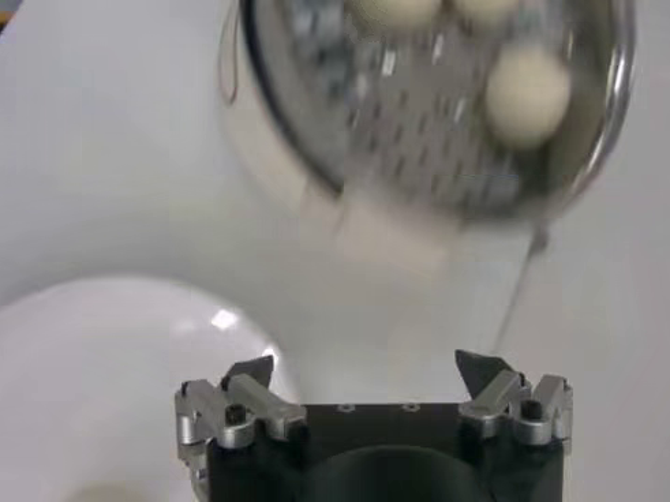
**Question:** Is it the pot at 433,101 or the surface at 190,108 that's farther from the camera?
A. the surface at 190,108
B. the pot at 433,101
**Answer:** A.

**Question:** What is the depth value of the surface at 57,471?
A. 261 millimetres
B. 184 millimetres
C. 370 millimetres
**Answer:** C.

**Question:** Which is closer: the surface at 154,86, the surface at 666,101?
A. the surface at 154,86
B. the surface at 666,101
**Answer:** A.

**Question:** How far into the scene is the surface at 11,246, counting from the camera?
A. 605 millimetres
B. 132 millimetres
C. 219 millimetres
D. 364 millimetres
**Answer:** D.

